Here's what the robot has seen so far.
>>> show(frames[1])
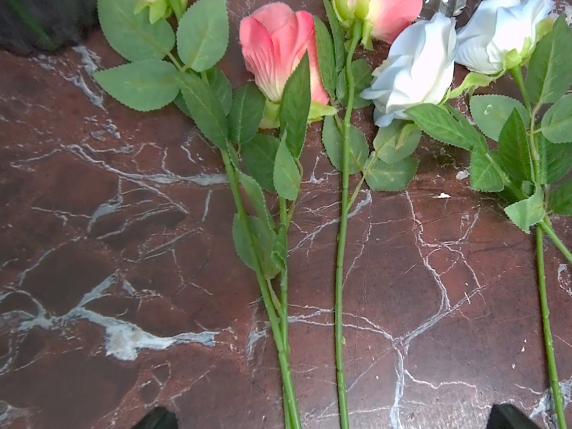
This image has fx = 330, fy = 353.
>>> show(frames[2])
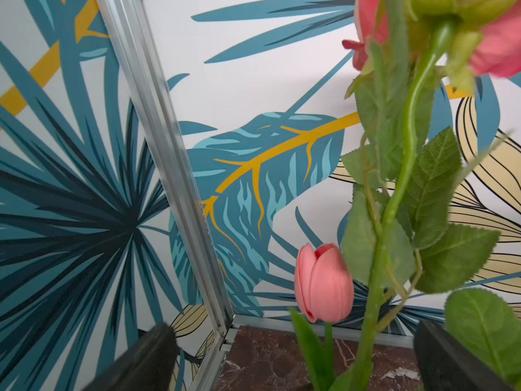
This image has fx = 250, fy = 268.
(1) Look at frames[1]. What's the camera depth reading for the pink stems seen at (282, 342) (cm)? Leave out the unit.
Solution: 21.7
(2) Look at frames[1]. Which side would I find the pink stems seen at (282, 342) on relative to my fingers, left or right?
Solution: left
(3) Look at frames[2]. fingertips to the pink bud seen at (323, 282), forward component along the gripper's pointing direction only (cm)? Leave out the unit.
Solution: 4.2
